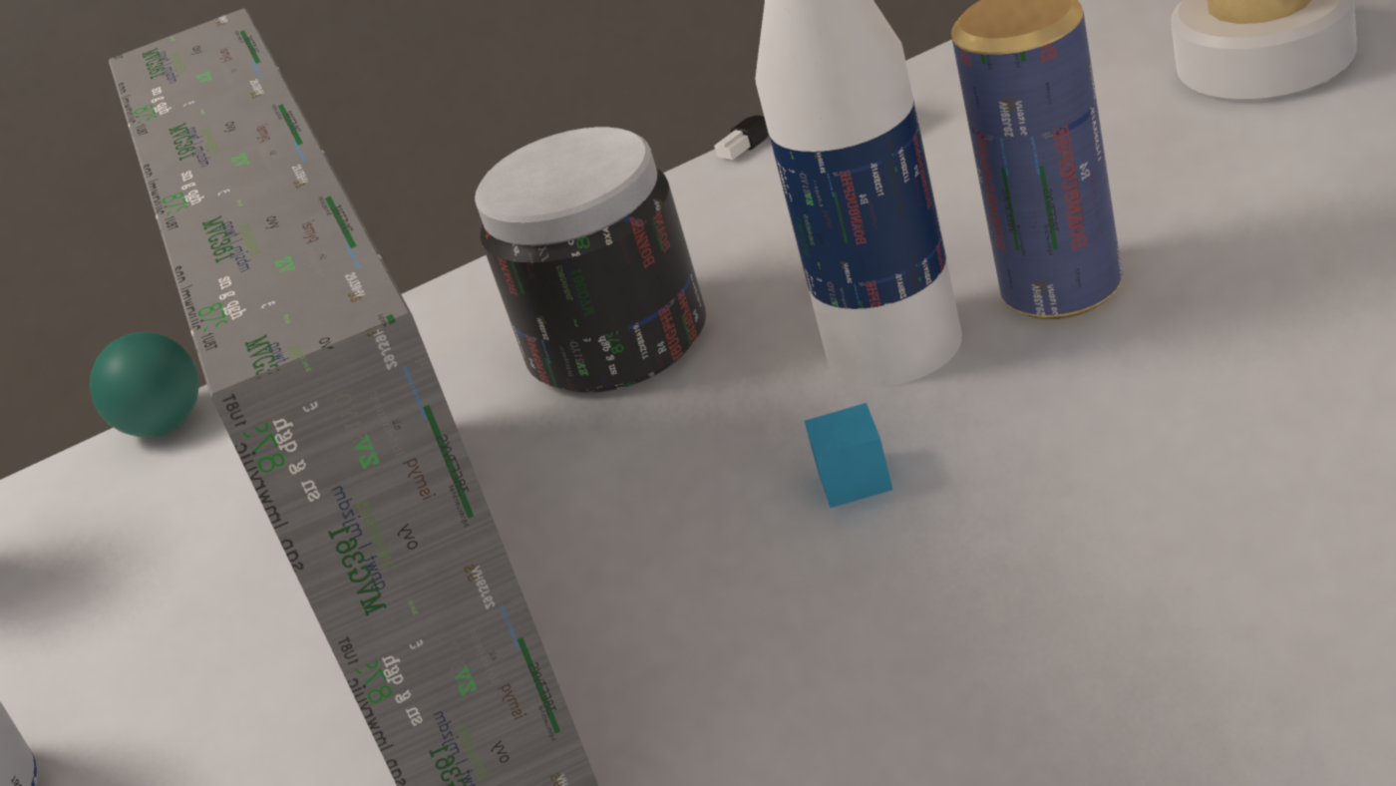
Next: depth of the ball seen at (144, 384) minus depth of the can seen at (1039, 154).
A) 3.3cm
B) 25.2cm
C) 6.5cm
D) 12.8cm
D
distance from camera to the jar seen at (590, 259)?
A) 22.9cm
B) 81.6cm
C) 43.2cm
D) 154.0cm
B
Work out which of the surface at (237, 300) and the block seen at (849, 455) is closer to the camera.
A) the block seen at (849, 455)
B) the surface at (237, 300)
B
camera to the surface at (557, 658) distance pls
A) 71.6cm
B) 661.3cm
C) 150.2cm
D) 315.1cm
A
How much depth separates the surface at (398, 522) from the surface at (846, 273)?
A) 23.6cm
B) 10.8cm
A
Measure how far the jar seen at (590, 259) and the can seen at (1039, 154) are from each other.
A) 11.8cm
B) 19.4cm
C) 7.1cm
B
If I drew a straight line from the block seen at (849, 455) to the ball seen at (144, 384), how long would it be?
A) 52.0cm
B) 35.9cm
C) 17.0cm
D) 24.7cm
B
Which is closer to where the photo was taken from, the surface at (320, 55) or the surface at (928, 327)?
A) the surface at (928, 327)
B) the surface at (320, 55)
A
